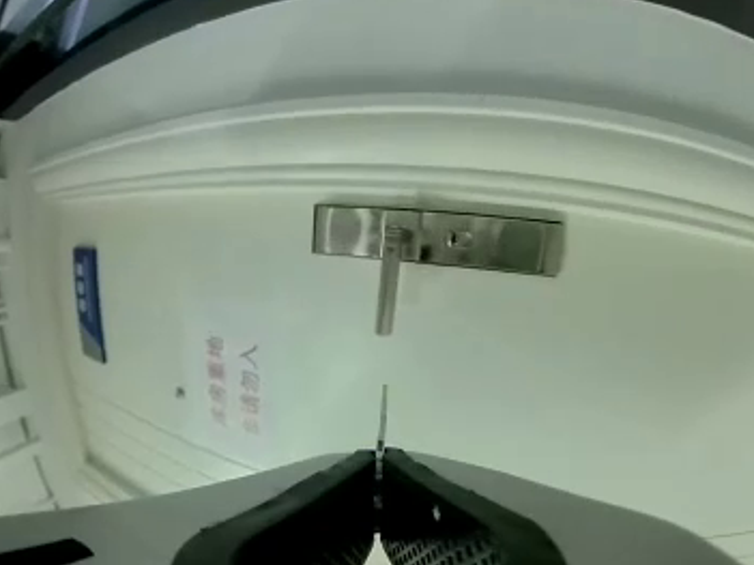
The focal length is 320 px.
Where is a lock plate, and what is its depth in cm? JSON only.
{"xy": [439, 241], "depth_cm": 39.8}
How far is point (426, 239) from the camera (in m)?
0.40
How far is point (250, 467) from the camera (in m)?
0.56
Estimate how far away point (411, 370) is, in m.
0.44
